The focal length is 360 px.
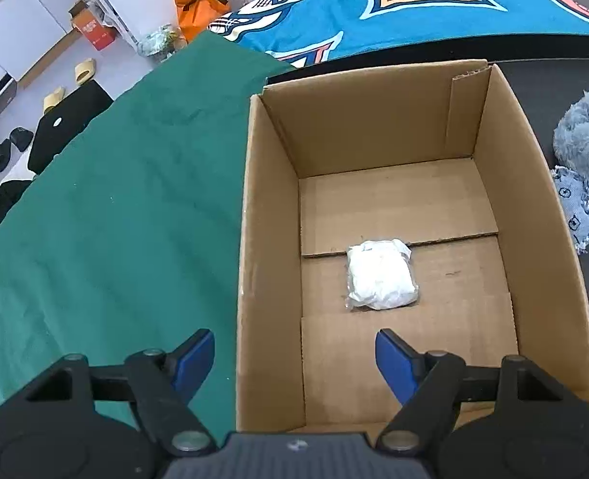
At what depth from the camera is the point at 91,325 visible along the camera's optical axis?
313mm

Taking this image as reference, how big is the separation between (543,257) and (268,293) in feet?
0.490

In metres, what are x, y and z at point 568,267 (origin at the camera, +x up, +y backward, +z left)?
(-0.012, -0.131, -0.127)

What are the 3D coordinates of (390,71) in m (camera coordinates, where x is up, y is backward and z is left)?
(0.102, -0.197, -0.059)

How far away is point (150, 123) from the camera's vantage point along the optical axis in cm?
40.5

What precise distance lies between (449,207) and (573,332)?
0.445 ft

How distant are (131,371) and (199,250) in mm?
227

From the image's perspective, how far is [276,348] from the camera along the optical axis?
0.184 metres

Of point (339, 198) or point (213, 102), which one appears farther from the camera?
point (213, 102)

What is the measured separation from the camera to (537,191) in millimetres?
156

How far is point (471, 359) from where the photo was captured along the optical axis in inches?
7.76

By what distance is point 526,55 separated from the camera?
277 mm

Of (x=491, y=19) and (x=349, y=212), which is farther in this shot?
(x=491, y=19)

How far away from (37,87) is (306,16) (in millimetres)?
2259

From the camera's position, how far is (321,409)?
21.2 cm

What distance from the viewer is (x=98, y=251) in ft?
1.135

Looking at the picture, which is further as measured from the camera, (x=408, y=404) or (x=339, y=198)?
(x=339, y=198)
